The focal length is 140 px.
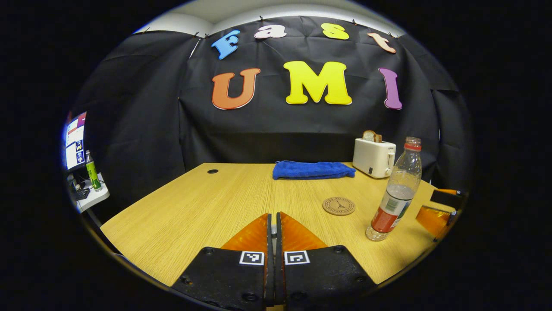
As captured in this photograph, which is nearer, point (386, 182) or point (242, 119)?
point (386, 182)

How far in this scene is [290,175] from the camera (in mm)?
523

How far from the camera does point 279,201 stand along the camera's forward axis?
14.17 inches

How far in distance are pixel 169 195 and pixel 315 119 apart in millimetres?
719

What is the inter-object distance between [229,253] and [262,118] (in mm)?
684

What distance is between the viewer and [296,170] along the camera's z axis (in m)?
0.542

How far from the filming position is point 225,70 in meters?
0.666

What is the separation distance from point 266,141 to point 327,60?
2.080ft

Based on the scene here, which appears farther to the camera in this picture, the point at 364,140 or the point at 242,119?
the point at 242,119

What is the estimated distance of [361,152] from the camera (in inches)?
20.96

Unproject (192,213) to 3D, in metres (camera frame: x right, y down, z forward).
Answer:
(-0.209, 0.160, 0.281)

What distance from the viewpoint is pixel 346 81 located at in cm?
54.3

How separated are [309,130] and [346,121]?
20.3 centimetres

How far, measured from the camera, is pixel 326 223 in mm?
255

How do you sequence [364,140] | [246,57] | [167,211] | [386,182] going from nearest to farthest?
[167,211]
[386,182]
[364,140]
[246,57]

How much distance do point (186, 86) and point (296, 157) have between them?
2.972 ft

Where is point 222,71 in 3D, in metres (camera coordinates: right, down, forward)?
(-0.336, -0.631, 0.669)

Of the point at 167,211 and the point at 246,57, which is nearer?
the point at 167,211

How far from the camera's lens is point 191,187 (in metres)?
0.427

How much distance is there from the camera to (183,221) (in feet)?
0.785

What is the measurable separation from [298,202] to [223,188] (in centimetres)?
25.7

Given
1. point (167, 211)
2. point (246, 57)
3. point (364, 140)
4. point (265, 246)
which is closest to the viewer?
point (265, 246)

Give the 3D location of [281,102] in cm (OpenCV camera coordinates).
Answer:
(3.3, -32.1, 64.7)
